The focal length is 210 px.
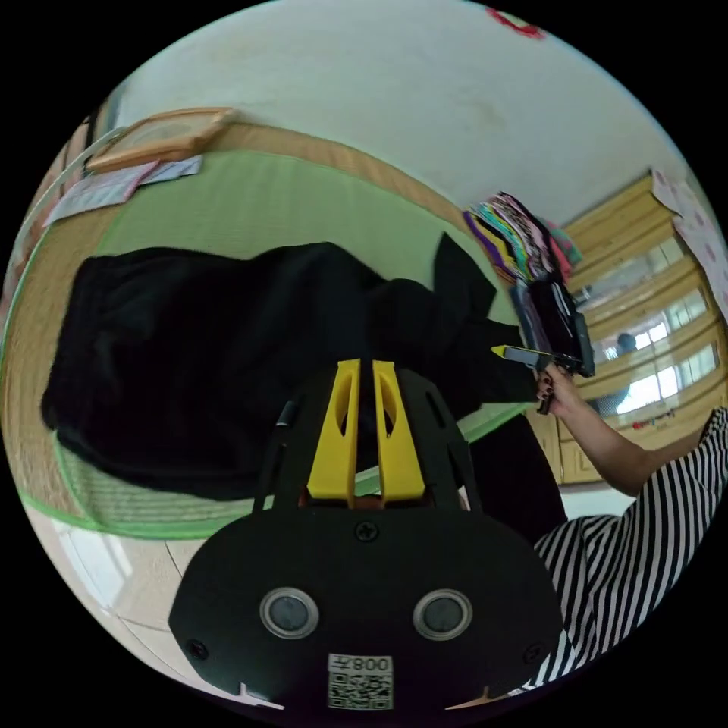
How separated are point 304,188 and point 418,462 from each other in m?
0.578

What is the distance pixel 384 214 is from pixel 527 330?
2.506 ft

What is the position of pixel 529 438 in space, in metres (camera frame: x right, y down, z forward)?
(0.478, 0.197, 0.505)

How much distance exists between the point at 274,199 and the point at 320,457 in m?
0.495

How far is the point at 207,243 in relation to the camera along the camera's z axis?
0.804ft

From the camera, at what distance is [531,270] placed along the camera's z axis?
80.5 cm

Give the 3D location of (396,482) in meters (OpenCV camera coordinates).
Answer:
(0.009, 0.037, 0.065)

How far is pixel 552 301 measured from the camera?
0.675m

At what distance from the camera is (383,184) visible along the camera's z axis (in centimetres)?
55.3

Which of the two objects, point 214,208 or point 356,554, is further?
point 214,208

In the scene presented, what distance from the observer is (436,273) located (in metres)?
0.511

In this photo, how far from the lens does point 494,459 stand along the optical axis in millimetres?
517

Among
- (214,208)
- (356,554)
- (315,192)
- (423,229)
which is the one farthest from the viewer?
(423,229)

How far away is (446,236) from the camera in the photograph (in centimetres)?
64.7

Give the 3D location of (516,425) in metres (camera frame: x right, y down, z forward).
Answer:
(0.443, 0.158, 0.533)

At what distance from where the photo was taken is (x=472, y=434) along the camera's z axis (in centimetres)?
39.2

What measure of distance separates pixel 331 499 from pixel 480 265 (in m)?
0.963

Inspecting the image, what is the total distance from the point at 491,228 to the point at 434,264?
25.09 inches

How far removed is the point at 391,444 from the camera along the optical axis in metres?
0.077

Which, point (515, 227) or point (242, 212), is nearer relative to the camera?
point (242, 212)

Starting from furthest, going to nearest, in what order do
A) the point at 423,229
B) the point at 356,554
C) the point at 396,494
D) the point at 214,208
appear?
the point at 423,229
the point at 214,208
the point at 396,494
the point at 356,554

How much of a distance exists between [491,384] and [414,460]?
1.618 feet
